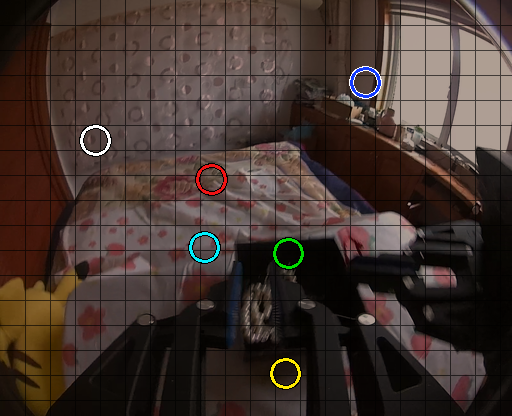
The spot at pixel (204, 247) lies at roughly 510 millimeters from the camera.
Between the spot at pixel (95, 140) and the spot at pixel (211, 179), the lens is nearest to the spot at pixel (211, 179).
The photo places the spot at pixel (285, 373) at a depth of 158 millimeters.
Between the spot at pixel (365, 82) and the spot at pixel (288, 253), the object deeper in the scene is the spot at pixel (365, 82).
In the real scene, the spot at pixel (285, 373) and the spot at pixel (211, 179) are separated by 898 millimeters, point to point.
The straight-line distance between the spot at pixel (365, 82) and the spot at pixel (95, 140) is 2613 millimeters.
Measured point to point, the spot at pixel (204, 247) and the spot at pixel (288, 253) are 329 millimeters apart.
